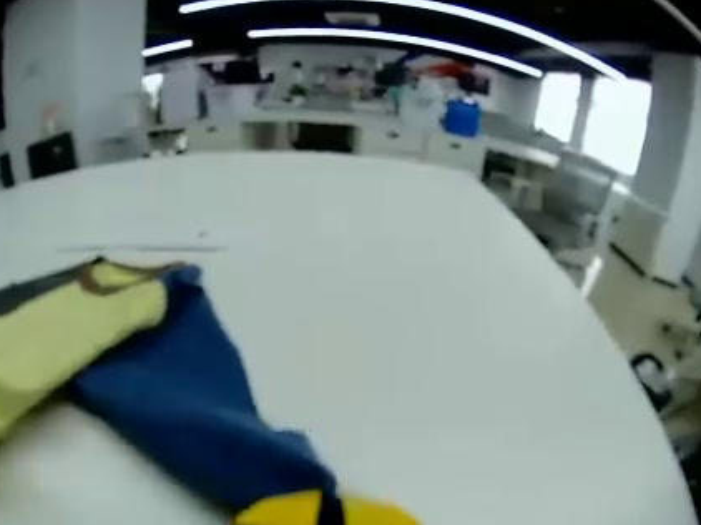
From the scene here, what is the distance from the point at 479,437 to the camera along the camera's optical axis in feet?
0.624

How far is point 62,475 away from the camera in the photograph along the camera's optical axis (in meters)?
0.124

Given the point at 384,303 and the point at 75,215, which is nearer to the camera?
the point at 384,303

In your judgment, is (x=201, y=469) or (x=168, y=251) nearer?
(x=201, y=469)

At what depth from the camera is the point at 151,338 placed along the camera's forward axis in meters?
0.228

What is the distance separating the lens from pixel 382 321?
0.948ft

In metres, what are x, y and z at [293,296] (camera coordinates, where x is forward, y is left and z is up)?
(0.311, 0.051, -0.030)

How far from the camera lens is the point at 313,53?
5.612 meters

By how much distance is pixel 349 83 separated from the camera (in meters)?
5.606

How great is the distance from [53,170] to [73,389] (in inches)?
108.07

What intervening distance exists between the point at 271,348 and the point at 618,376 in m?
0.322

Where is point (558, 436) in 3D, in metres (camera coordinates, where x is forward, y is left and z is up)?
(0.192, -0.151, -0.112)

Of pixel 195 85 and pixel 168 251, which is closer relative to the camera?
pixel 168 251

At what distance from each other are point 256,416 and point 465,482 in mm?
127

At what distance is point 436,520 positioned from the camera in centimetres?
14.0

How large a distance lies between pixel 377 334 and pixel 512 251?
29.4cm

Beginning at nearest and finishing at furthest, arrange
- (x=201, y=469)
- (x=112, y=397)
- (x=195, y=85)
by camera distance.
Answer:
(x=201, y=469), (x=112, y=397), (x=195, y=85)

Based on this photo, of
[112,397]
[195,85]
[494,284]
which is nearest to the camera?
[112,397]

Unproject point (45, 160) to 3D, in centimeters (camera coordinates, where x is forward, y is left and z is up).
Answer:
(181.5, 221.3, 93.3)

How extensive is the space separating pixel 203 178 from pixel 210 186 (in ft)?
0.269

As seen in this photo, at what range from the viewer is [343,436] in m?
0.186

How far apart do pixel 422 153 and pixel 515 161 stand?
3.802ft

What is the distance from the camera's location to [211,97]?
2103 millimetres
